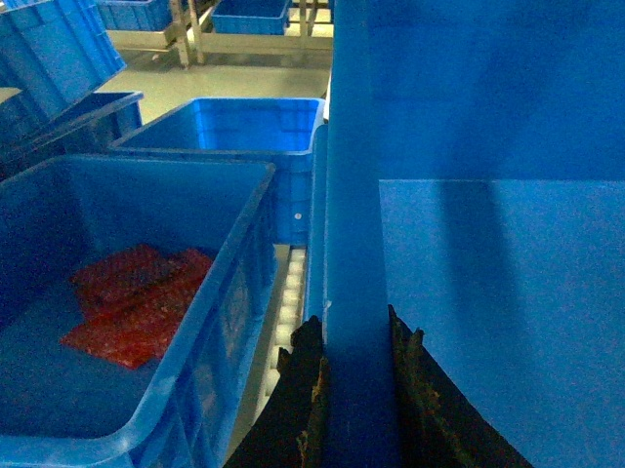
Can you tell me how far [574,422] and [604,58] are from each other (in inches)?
8.38

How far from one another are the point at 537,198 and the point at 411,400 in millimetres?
296

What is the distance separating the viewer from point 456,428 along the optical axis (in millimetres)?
64

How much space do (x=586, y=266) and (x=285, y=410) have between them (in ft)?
0.955

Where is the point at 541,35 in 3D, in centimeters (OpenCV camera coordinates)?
(12.5, -11.7, 22.3)

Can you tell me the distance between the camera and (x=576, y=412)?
0.221 meters

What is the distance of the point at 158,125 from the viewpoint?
2.420 feet

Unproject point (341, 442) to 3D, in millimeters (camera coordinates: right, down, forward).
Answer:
(4, 39, 74)

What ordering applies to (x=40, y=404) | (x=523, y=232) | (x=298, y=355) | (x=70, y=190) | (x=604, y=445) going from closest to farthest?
(x=298, y=355) → (x=604, y=445) → (x=523, y=232) → (x=40, y=404) → (x=70, y=190)

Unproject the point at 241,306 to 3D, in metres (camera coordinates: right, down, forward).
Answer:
(-0.082, 0.068, 0.403)

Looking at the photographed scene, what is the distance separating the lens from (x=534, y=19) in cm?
21.6

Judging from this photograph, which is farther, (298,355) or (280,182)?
(280,182)

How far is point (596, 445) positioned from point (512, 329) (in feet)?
0.239

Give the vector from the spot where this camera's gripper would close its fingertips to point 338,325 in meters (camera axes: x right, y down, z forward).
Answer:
(-0.005, -0.003, -0.011)

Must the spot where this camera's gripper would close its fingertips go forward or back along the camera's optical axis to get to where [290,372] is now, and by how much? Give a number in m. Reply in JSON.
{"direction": "back", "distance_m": 0.026}

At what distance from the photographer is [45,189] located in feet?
1.721

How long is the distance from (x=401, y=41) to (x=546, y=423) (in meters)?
0.233

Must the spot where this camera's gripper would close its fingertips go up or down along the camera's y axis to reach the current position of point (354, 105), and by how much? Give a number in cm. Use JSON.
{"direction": "up", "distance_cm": 7.0}

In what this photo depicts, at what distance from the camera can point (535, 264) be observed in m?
0.282

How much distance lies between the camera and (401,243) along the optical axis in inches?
11.44

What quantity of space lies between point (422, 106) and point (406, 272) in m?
0.115

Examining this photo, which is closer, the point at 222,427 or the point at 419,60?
the point at 419,60

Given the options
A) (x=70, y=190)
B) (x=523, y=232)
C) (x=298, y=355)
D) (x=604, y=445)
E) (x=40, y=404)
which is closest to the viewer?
(x=298, y=355)

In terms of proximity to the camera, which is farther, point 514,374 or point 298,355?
point 514,374

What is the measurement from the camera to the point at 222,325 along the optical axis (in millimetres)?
328

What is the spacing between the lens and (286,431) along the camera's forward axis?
2.53 inches

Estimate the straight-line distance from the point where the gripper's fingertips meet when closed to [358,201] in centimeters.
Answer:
3.5
